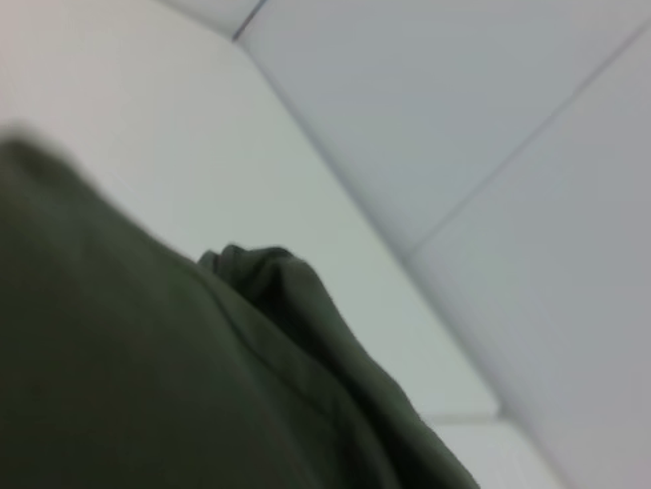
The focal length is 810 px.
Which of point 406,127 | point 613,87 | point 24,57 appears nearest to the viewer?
point 24,57

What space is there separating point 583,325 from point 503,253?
103mm

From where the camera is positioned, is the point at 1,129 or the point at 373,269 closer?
the point at 1,129

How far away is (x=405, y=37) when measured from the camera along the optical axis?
0.883m

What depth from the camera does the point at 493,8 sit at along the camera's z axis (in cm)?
82.3

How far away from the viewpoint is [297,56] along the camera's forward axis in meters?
0.971

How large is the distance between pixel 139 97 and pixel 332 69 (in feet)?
0.986

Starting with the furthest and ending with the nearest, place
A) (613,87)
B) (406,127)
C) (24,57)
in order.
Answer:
1. (406,127)
2. (613,87)
3. (24,57)

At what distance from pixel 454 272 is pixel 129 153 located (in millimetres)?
357

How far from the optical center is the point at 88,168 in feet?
1.839

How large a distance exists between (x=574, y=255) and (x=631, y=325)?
0.081 m

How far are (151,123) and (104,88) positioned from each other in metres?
0.046

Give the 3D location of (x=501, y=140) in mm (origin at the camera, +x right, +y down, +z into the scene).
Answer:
(172, -101, 803)

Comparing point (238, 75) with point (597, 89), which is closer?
point (597, 89)

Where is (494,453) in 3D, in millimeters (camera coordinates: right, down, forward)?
(139, 173, 671)

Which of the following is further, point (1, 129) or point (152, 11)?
point (152, 11)

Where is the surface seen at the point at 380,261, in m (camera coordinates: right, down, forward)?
(0.055, 0.017, 0.814)

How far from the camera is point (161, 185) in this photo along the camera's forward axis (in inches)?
24.21

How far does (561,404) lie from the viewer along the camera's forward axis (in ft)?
2.409

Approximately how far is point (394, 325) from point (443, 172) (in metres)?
0.197

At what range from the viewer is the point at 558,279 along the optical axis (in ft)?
2.465

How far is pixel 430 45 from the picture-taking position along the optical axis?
863 mm

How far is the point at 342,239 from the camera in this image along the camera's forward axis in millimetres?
788
